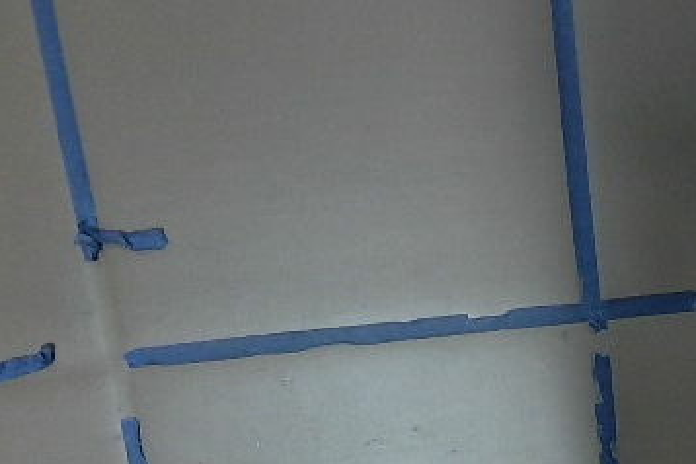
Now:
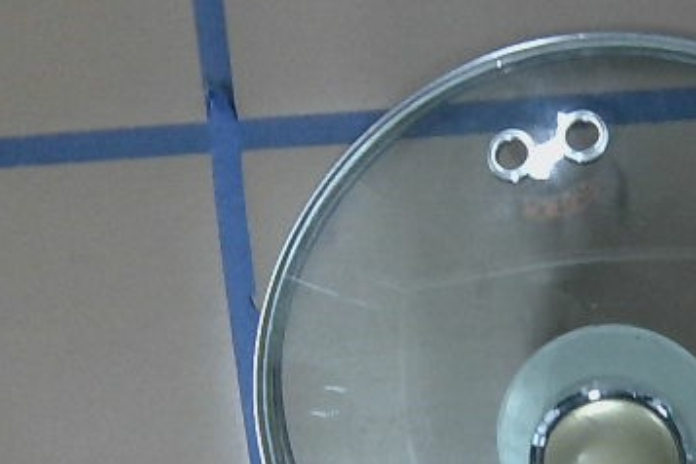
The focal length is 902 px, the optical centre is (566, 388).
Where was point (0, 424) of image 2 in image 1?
out of view
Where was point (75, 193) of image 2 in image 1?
out of view
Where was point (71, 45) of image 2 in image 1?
out of view
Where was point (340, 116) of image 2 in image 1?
out of view
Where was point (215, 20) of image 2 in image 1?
out of view
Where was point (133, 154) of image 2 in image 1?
out of view
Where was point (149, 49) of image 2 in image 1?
out of view
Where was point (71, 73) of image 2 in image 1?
out of view
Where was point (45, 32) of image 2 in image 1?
out of view
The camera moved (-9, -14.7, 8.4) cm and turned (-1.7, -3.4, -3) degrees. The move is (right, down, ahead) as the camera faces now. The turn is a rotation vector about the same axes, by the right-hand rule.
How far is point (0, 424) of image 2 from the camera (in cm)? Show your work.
Same point in image 1: out of view, so can't triangulate
Depth: about 35.4 cm
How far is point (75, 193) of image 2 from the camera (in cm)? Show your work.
Same point in image 1: out of view, so can't triangulate
Depth: about 33.2 cm
